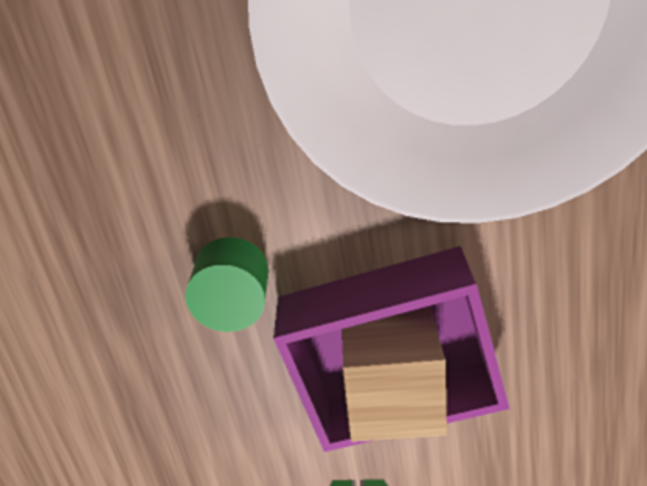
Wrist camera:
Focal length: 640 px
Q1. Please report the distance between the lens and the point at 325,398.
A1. Approx. 38.9 centimeters

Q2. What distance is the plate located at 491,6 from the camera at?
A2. Approx. 28.6 centimeters

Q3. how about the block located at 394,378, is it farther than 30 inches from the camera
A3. No

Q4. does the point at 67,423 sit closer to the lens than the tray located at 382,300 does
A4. No

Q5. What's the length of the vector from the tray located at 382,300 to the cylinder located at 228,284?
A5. Approx. 7.8 centimeters

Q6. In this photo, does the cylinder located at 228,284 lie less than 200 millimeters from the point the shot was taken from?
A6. No

